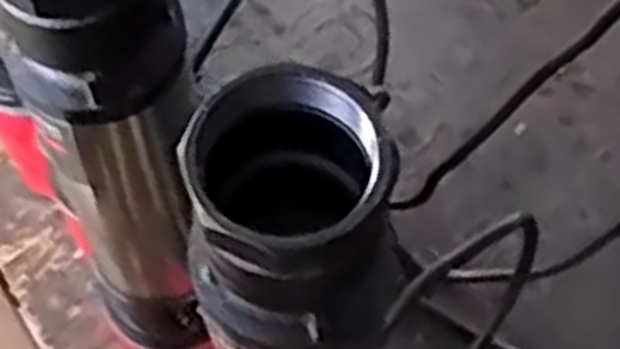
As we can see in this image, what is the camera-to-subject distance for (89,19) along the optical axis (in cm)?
33.0

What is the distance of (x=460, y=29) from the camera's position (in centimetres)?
85.1

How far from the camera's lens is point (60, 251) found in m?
0.753

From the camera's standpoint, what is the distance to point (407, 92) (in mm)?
800

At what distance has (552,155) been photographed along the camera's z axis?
2.566 ft

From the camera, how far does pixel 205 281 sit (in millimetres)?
336

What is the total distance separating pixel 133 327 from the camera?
1.867 ft

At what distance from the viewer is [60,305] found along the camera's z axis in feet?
2.398

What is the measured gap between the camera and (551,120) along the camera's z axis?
785mm
